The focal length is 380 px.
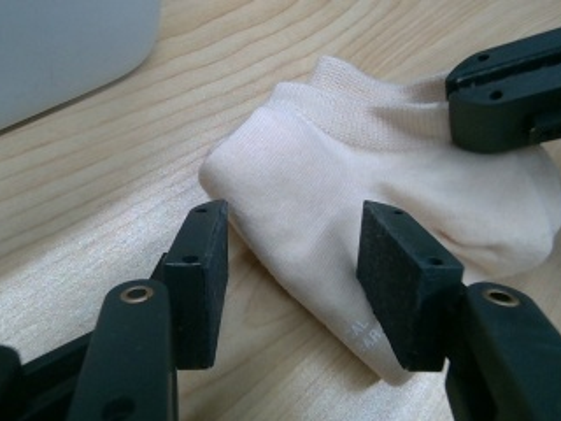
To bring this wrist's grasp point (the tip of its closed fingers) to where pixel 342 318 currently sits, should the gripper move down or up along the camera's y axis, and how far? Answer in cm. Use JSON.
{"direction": "down", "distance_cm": 2.4}

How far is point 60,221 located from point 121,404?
8.0 centimetres

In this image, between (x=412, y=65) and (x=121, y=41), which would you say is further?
(x=412, y=65)

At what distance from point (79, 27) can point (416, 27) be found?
0.609 feet

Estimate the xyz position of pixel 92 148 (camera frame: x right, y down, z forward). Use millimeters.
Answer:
(-63, -21, 123)

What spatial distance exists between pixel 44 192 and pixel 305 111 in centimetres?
8.4

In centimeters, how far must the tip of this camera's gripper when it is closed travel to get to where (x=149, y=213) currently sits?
4.5

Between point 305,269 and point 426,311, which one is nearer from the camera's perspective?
point 426,311

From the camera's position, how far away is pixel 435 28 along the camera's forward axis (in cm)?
22.8

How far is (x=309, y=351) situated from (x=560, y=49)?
0.106m

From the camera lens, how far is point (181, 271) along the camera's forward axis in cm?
6.7

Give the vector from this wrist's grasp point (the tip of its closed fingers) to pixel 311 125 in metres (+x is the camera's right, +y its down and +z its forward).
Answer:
(0.006, -0.027, 0.000)

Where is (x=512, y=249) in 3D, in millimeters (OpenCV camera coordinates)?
(61, 10, 103)

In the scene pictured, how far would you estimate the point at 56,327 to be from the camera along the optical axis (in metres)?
0.095

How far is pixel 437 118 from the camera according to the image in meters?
0.105

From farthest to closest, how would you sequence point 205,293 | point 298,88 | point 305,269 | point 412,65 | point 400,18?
point 400,18 > point 412,65 > point 298,88 > point 305,269 > point 205,293

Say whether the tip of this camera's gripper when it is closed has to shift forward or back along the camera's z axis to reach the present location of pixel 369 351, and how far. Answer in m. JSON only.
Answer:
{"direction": "back", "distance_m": 0.018}

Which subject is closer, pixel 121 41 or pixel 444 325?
pixel 444 325

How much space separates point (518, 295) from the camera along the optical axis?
0.068m

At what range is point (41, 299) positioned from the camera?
0.097 meters

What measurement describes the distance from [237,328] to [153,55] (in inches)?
4.49

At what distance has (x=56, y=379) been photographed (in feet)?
0.197

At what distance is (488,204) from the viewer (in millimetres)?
107

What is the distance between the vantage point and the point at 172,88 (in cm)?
14.6

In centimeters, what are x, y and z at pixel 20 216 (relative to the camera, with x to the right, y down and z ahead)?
(-7.6, 0.2, 10.5)

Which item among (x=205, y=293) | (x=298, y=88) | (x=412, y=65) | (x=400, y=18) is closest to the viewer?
(x=205, y=293)

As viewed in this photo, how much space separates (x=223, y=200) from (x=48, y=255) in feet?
0.183
